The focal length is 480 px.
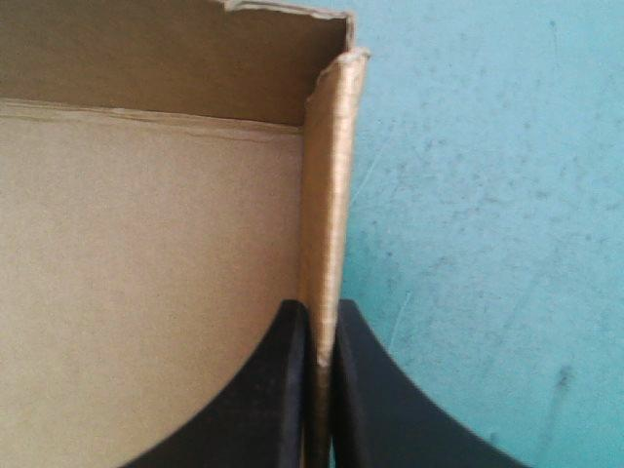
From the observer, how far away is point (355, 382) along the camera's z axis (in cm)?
8.2

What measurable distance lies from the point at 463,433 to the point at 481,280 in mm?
120

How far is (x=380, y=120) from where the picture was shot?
0.175m

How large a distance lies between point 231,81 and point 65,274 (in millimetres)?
108

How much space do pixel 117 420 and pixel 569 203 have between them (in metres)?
0.187

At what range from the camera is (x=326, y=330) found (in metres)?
0.098

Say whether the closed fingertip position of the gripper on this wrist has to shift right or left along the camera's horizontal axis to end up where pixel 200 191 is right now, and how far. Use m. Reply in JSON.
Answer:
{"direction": "left", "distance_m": 0.042}

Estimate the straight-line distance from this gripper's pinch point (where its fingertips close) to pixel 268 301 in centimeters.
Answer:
6.2

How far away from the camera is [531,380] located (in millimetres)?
183

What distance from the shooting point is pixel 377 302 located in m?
0.181

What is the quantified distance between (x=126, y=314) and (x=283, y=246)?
0.067m

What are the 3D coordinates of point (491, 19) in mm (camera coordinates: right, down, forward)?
(64, -68, 171)

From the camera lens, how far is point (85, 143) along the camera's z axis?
0.176 metres

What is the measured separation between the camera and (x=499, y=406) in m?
0.184

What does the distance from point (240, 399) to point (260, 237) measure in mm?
104

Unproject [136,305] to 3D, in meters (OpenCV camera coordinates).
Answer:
(-0.067, 0.036, 0.185)

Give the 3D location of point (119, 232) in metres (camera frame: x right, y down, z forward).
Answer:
(-0.072, 0.008, 0.182)

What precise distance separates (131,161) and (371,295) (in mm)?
102

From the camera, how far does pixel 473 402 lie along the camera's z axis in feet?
0.603

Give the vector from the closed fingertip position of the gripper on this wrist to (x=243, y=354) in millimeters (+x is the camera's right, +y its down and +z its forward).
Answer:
(-27, 22, 59)

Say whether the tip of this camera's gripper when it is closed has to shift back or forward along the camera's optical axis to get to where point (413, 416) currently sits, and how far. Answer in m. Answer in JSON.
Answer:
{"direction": "back", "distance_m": 0.050}

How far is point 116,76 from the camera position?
136mm
